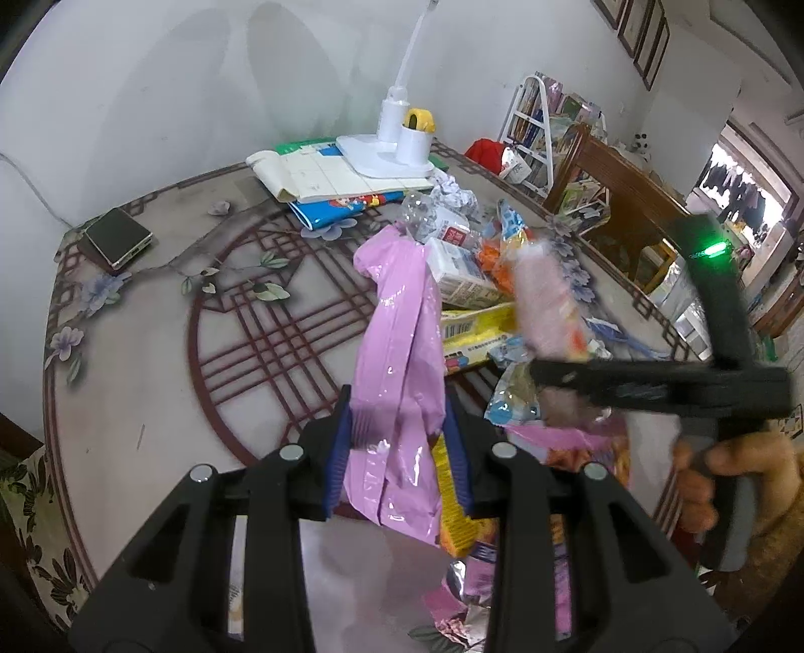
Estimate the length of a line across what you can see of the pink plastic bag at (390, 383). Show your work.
Real size ~ 3.5 cm
Edge pixels: (352, 382), (444, 386)
Size in pixels = sqrt((444 - 352)**2 + (386 - 382)**2) = 92 px
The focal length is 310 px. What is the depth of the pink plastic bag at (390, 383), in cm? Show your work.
Depth = focal length * real size / size in pixels = 310 * 3.5 / 92 = 11.8 cm
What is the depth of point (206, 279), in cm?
30.3
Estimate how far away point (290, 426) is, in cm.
22.7
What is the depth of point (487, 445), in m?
0.083
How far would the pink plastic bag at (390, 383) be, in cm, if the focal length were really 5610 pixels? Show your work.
Depth = focal length * real size / size in pixels = 5610 * 3.5 / 92 = 213.4 cm
